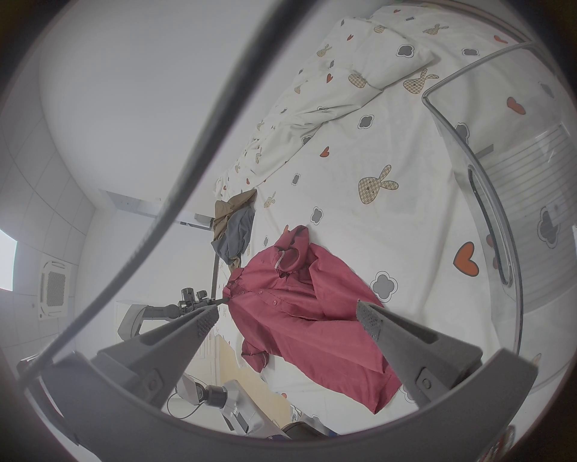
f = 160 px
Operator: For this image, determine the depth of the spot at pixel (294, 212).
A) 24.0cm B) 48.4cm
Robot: B) 48.4cm
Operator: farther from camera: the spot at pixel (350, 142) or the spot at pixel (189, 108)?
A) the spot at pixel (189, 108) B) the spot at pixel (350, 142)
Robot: A) the spot at pixel (189, 108)
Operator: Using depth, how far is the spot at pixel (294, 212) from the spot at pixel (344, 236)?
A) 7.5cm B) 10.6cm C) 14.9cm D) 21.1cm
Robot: D) 21.1cm
